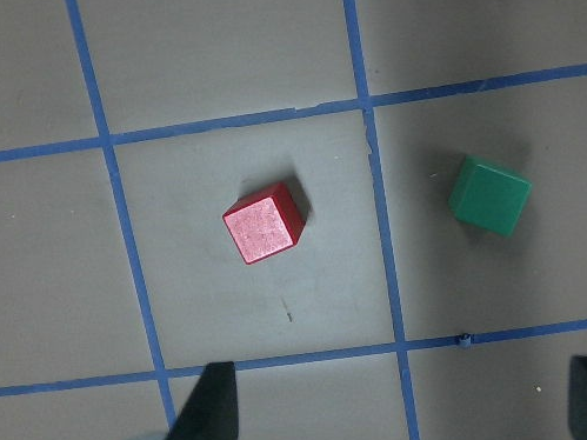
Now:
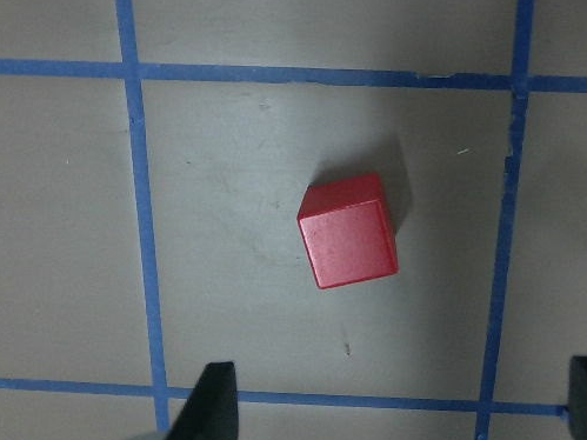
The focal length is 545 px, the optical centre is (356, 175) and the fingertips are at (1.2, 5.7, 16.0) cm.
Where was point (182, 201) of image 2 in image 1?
[153, 226]
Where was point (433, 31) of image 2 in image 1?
[298, 78]
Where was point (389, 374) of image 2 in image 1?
[325, 331]
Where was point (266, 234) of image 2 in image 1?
[214, 239]
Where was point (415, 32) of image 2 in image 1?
[287, 81]
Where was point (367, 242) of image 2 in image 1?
[272, 225]
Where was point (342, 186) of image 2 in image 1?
[257, 193]
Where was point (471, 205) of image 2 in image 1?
[352, 193]
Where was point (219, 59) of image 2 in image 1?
[162, 123]
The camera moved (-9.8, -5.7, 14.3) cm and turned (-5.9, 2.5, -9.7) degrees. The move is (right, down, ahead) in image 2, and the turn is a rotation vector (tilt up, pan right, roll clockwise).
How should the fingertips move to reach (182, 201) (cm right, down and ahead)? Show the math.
In image 1: (153, 226)
Lens distortion: small
Without the rotation = (153, 226) rotated by (5.9, -2.5, 9.7) degrees = (125, 133)
Disparity in y = 133 - 201 = -68 px
Pixels from centre = 133 - 175 = -42 px
Depth = (focal length × move down - pixels from centre × move ahead) / disparity = (545 × (-5.7) - (-42) × 14.3) / (-68) = (-3106.5 - (-600.6)) / (-68) = -2505.9 / (-68) = 36.9 cm
Right of the camera = (x - centre x) × depth / focal length = (182 - 356) × 36.9 / 545 = -11.8 cm
Down from the camera = (y - centre y) × depth / focal length = (201 - 175) × 36.9 / 545 = 1.8 cm
From the fingertips = (right, down, depth) - fingertips = (-11.8, 1.8, 36.9) - (1.2, 5.7, 16.0) = (-13.0, -3.9, 20.9) cm
Would the fingertips close on that exact spot? no
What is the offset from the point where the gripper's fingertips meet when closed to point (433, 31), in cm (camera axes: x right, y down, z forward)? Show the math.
In image 1: (298, 78)
Lens distortion: small
Without the rotation = (298, 78) rotated by (5.9, -2.5, 9.7) degrees = (295, 8)
Disparity in x = 295 - 433 = -138 px
Pixels from centre = 295 - 356 = -61 px
Depth = (focal length × move right - pixels from centre × move ahead) / disparity = (545 × (-9.8) - (-61) × 14.3) / (-138) = (-5341 - (-872.3)) / (-138) = -4468.7 / (-138) = 32.4 cm
Right of the camera = (x - centre x) × depth / focal length = (433 - 356) × 32.4 / 545 = 4.6 cm
Down from the camera = (y - centre y) × depth / focal length = (31 - 175) × 32.4 / 545 = -8.6 cm
From the fingertips = (right, down, depth) - fingertips = (4.6, -8.6, 32.4) - (1.2, 5.7, 16.0) = (3.4, -14.3, 16.4) cm
Would the fingertips close on that exact spot? no
